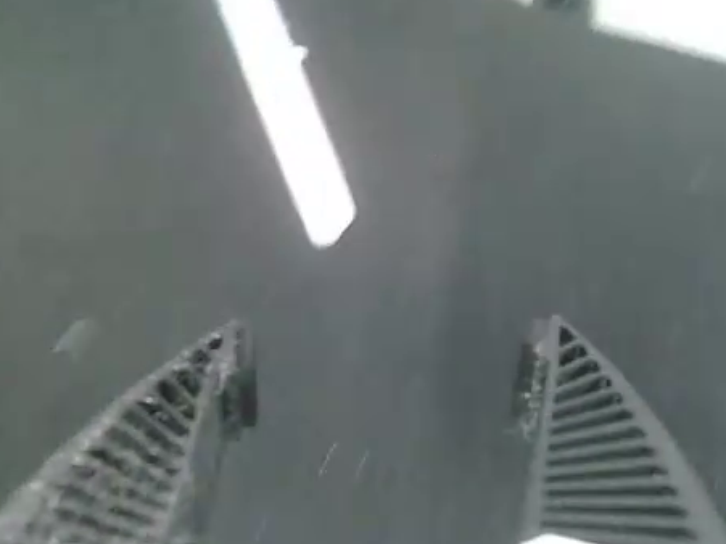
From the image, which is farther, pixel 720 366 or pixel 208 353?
pixel 720 366

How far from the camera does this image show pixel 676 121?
297 mm

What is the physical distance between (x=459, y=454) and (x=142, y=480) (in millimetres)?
164

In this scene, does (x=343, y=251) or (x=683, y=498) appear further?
(x=343, y=251)

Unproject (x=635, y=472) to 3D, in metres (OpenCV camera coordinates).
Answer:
(0.034, 0.025, 0.096)

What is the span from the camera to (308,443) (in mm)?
233

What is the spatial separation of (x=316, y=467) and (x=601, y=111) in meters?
0.174

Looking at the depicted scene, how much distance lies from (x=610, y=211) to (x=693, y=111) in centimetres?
6.0

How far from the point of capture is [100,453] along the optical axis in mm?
97

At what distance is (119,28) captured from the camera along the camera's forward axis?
0.828 ft

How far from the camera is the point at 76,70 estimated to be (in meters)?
0.245

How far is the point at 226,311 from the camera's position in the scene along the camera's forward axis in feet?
0.778

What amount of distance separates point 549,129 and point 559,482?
0.209 metres

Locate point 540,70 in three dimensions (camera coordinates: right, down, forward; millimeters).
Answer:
(69, -79, 288)

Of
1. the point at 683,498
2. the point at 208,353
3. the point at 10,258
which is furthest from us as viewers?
the point at 10,258

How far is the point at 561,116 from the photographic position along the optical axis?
28.5 centimetres

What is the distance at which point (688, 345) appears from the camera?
273mm

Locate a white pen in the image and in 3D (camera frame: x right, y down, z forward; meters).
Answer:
(271, 65), at (-0.033, -0.075, 0.262)
